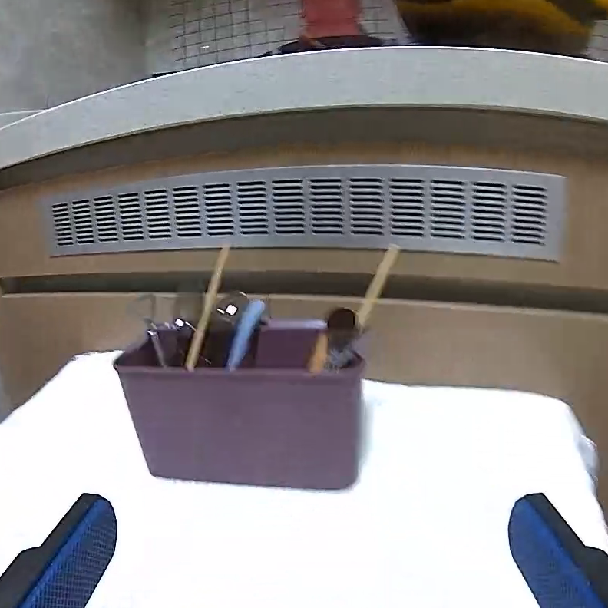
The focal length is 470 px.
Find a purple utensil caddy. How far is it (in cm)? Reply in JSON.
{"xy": [287, 427], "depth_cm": 33.3}
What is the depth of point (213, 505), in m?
0.346
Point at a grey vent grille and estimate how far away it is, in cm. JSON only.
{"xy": [445, 209], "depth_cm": 40.4}
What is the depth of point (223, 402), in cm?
33.0
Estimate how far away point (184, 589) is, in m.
0.274
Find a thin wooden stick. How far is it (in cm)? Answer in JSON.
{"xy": [210, 299], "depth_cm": 40.1}
